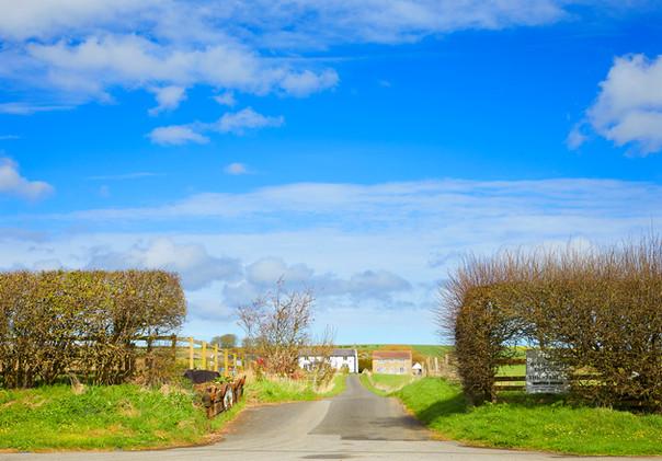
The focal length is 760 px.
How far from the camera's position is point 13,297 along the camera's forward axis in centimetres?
2003

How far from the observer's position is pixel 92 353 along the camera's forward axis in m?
20.5

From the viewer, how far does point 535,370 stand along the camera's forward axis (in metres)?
19.0

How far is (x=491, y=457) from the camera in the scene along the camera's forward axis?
1470 cm

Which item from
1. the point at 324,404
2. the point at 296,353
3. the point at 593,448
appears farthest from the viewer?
the point at 296,353

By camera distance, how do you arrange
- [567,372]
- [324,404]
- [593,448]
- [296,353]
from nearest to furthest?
[593,448] → [567,372] → [324,404] → [296,353]

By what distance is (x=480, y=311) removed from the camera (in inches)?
736

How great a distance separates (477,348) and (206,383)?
8249mm

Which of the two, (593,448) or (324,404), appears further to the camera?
(324,404)

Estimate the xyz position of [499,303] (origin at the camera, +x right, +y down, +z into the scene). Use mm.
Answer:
(4055, 1770, 18422)

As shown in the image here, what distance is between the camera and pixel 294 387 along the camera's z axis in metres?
32.0

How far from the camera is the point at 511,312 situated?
18.3m

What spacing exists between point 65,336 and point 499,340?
11308 mm

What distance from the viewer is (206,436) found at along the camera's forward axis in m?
18.7

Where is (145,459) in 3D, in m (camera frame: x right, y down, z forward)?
(-3.47, 4.28, 14.29)

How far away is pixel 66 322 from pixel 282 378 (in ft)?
49.3

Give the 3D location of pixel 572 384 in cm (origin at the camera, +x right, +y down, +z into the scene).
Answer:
(586, 375, 1853)

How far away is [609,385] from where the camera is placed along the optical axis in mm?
18156

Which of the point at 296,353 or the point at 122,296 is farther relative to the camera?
the point at 296,353

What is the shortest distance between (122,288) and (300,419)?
6.62 m

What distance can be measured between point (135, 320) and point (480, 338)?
923 centimetres

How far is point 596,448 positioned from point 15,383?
14.7 m

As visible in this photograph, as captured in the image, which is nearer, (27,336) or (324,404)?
(27,336)
